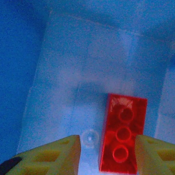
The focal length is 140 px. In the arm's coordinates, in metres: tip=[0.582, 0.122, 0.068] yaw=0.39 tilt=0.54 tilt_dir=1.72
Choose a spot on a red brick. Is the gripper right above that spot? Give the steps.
Red brick: pixel (123, 135)
Where the gripper would land: (103, 133)
Error right in the image ≈ 0.016 m
Error up in the image ≈ -0.002 m
Image right, in the arm's axes = (cos(yaw), sin(yaw)) = (cos(0.39), sin(0.39)) = (0.925, 0.380)
Image up, in the arm's axes = (-sin(yaw), cos(yaw)) = (-0.380, 0.925)
Move = error right × image right + error up × image up = 0.016 × (0.925, 0.380) + (-0.002) × (-0.380, 0.925) = (0.016, 0.004) m
Goal = tip + move = (0.582, 0.122) + (0.016, 0.004) = (0.598, 0.126) m
Length of the move = √(0.016² + 0.004²) = 0.016 m
Lined up (within 0.02 m)? 0.016 < 0.02, so yes
